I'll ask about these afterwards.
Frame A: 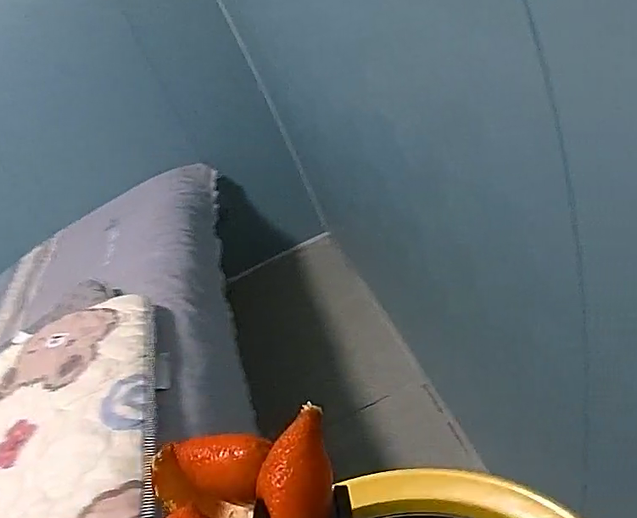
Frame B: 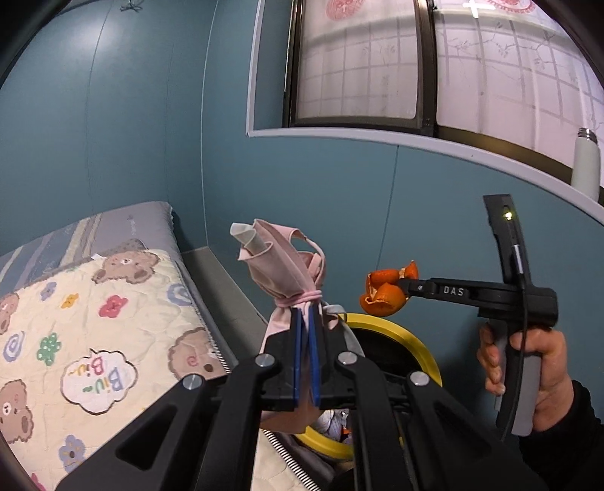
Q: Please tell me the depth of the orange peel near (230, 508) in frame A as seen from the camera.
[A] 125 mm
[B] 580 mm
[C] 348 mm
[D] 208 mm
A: A
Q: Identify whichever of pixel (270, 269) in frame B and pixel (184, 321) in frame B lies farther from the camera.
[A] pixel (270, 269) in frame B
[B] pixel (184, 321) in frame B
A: B
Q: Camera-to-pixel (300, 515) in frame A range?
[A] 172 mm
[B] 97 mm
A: B
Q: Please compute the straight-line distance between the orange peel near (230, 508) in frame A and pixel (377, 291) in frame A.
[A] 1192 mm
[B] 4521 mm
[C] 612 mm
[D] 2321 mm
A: A
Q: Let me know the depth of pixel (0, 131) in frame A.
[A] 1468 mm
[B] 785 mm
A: A
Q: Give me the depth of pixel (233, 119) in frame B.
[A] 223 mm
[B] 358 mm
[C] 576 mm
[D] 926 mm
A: D
